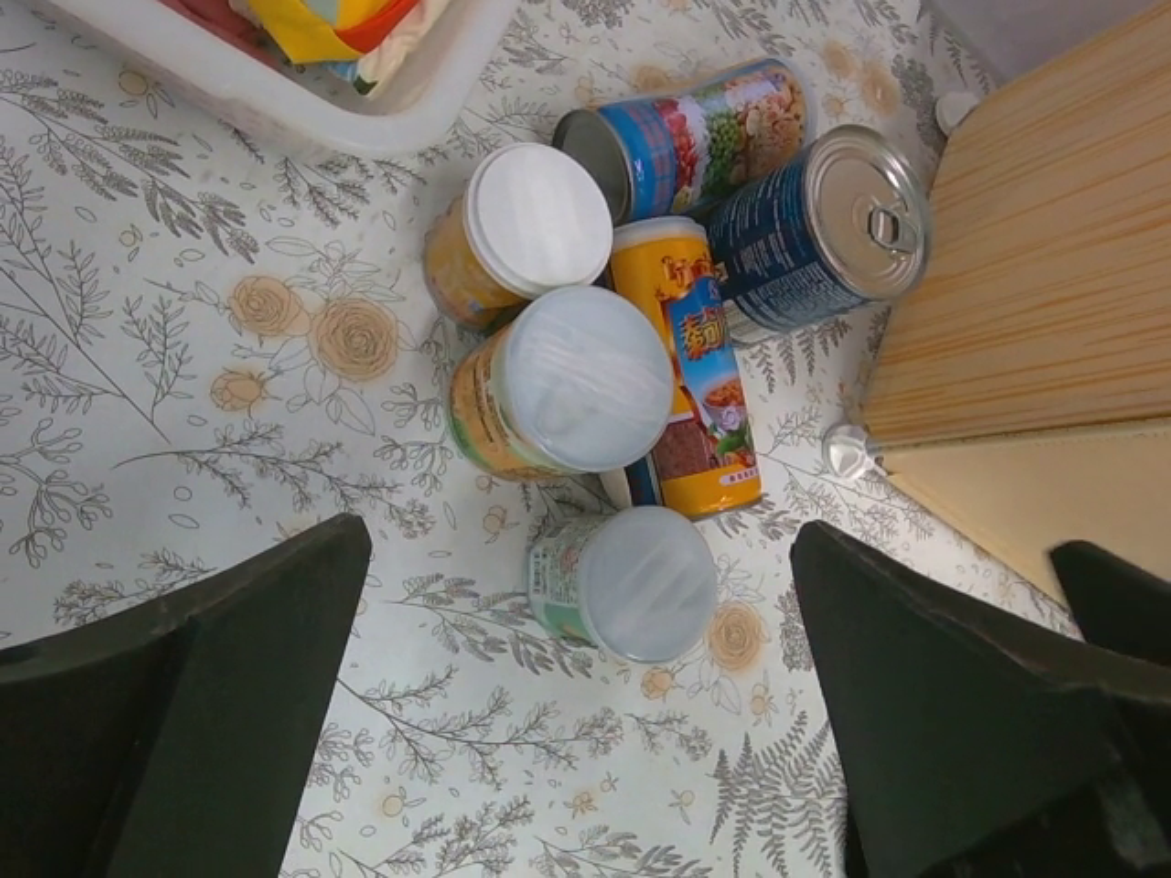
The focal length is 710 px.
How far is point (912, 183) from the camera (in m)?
0.353
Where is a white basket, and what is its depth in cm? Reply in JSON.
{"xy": [311, 117], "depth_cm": 22.3}
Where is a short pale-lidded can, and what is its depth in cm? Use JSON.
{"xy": [827, 236], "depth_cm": 32.0}
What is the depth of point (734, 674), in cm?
40.4
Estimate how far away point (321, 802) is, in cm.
29.7
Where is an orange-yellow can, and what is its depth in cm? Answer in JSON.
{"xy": [701, 471], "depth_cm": 33.3}
